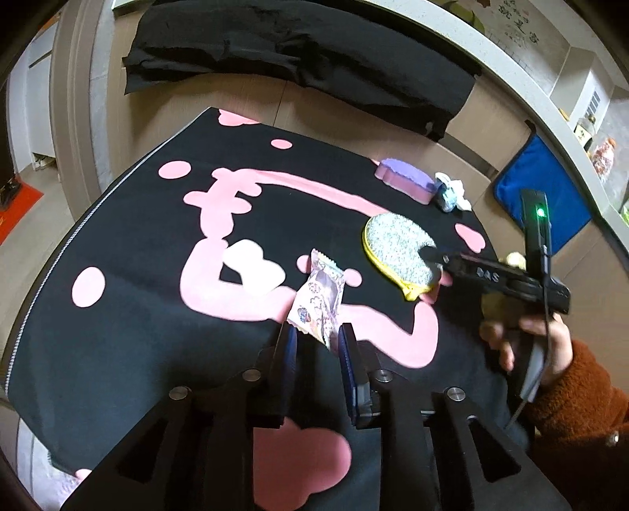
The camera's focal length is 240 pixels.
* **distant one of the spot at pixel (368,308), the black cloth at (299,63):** the black cloth at (299,63)
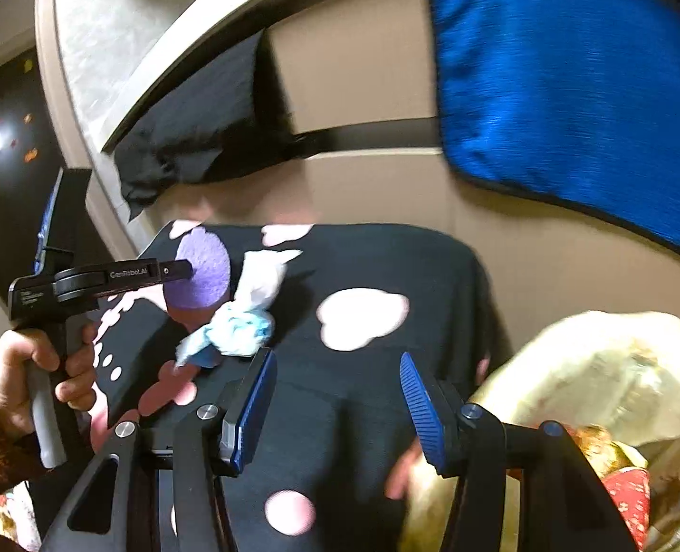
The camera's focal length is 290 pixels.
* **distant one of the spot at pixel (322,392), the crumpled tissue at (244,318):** the crumpled tissue at (244,318)
